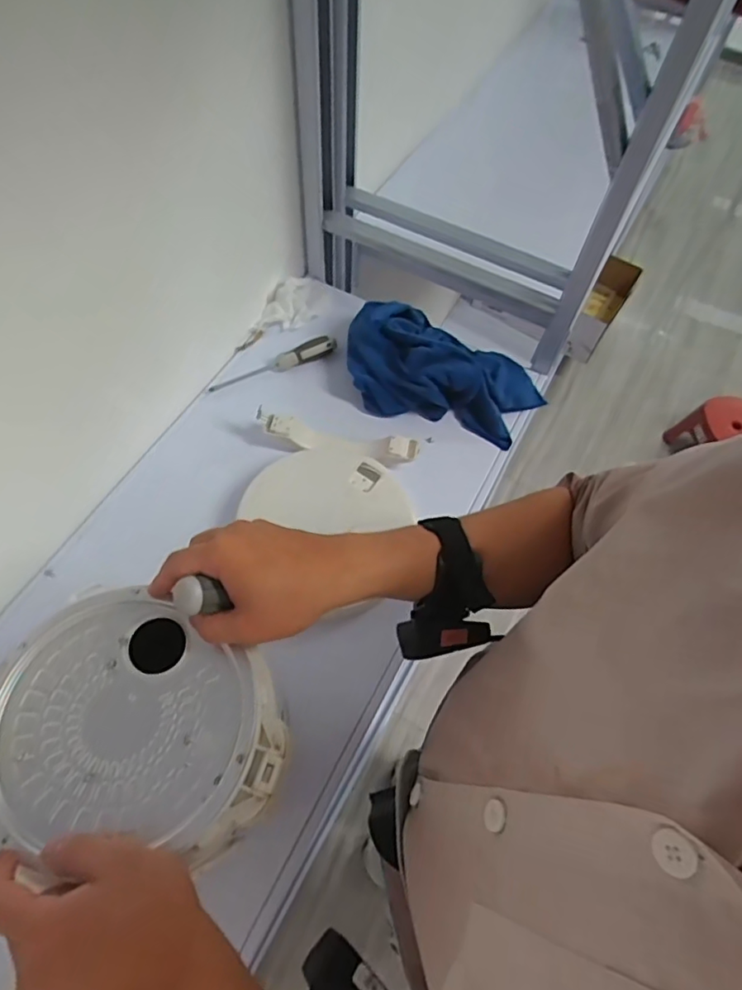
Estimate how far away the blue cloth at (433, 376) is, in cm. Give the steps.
Opposite edges: (357, 312), (540, 407)
Actual size ≈ 28.1 cm
Size in the image = sqrt((540 - 357)^2 + (407 - 312)^2) = 206 px
Focal length ≈ 570 px
Depth = focal length * actual size / size in the image = 570 * 28.1 / 206 = 77.8 cm
